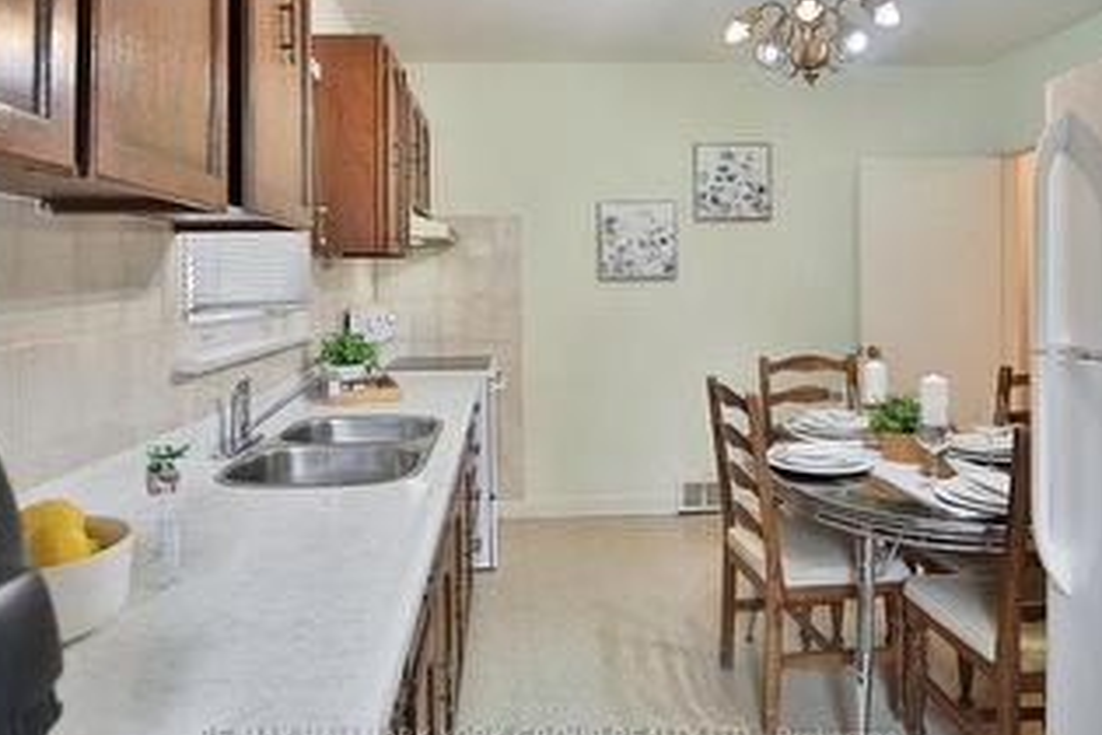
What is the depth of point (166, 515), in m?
1.155
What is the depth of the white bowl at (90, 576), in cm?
92.8
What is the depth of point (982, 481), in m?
2.026
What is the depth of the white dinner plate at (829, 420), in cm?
268.6
